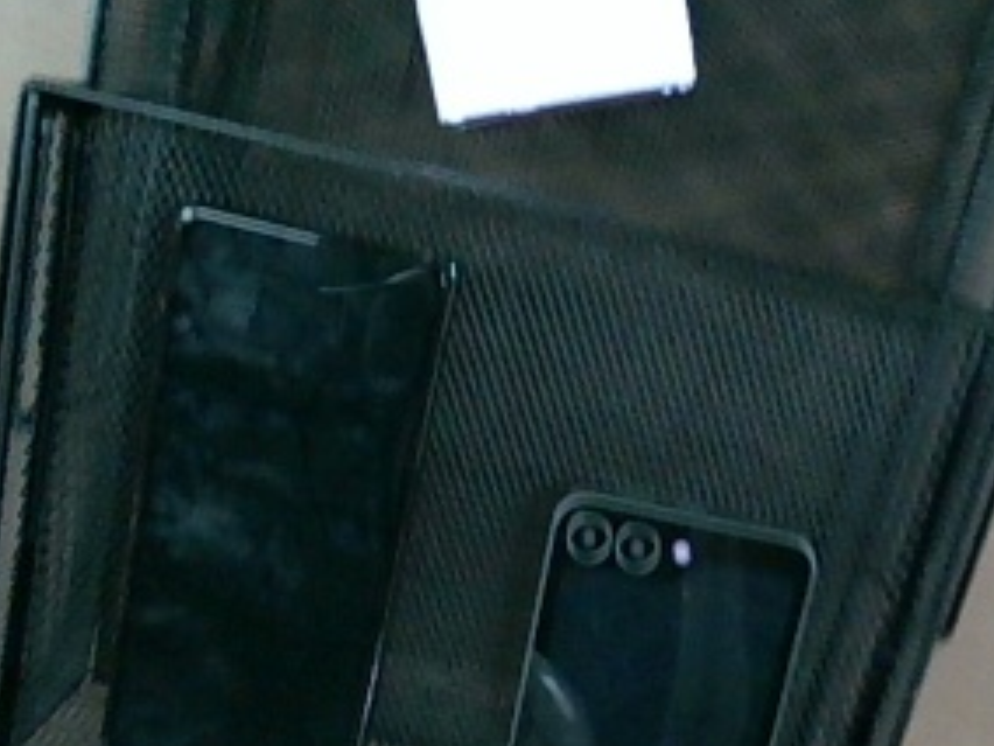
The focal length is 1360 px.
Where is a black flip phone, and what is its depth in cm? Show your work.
Position in the image: (295, 337)
Opposite edges: (141, 481), (402, 531)
Size in pixels = √((402 - 141)² + (531 - 481)²) = 266 px
Actual size ≈ 6.9 cm
Distance from the camera = focal length · actual size / size in pixels = 1360 · 6.9 / 266 = 35.3 cm
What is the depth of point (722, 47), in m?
0.456
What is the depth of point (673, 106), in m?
0.461
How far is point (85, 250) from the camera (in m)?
0.354
